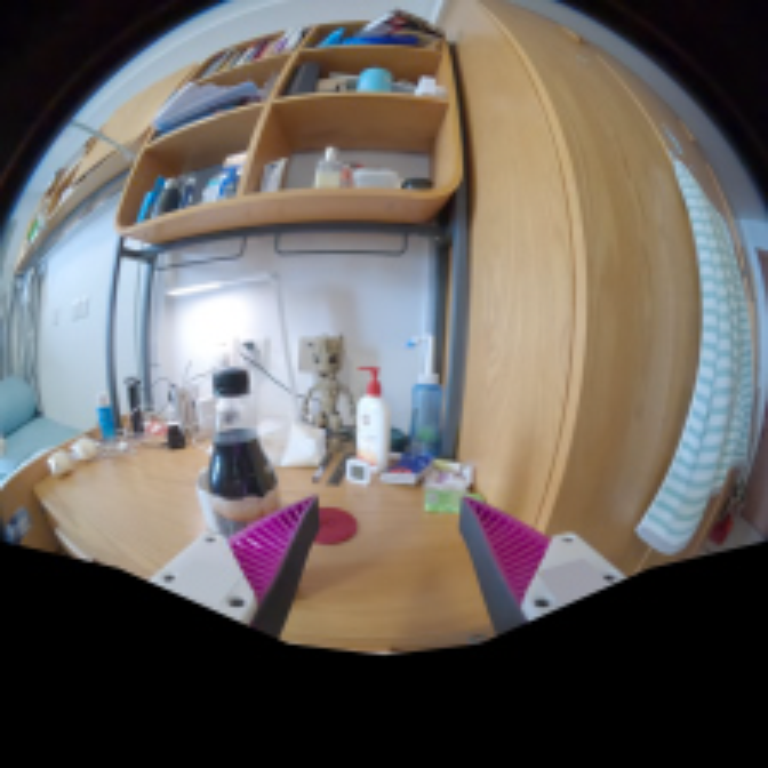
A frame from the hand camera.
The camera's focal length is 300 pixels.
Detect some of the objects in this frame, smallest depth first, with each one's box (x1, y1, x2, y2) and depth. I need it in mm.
- red round coaster: [315, 507, 357, 545], 387 mm
- green tissue pack: [425, 459, 483, 514], 497 mm
- white pump bottle: [357, 367, 391, 470], 550 mm
- blue small bottle: [408, 336, 442, 459], 602 mm
- wooden robot figurine: [302, 336, 357, 432], 615 mm

